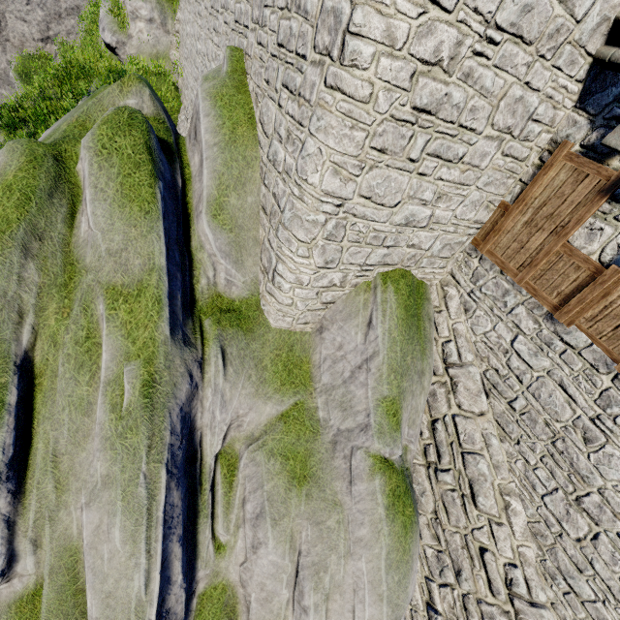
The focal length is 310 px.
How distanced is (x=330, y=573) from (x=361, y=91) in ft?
26.5

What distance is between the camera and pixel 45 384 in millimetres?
4801

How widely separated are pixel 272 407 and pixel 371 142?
518 cm

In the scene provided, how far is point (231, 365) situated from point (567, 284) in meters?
6.20

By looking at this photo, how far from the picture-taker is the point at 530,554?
5.90 metres

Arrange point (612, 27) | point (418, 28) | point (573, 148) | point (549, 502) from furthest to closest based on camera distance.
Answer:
point (549, 502) > point (573, 148) > point (612, 27) > point (418, 28)

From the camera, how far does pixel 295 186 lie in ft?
16.3

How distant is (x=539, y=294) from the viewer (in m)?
5.61

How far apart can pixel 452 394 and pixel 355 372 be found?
252 cm

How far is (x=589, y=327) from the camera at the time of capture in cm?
501

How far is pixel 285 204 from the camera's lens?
537 cm

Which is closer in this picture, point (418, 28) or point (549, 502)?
point (418, 28)

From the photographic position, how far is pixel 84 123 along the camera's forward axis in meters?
6.35

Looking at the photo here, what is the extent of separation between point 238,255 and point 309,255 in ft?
6.00

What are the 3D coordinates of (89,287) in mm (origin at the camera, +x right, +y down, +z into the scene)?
(-3557, -367, 5004)

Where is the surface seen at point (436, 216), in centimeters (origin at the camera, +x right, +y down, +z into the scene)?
(236, -174, 578)

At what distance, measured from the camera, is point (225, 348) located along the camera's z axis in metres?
6.14

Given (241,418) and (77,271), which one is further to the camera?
(241,418)

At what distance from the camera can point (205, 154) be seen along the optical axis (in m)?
6.39

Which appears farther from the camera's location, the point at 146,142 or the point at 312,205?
the point at 146,142

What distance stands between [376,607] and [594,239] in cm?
749

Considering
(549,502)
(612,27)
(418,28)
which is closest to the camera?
(418,28)

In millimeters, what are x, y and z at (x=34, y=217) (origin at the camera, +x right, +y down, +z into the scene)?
(-4386, -1472, 4934)
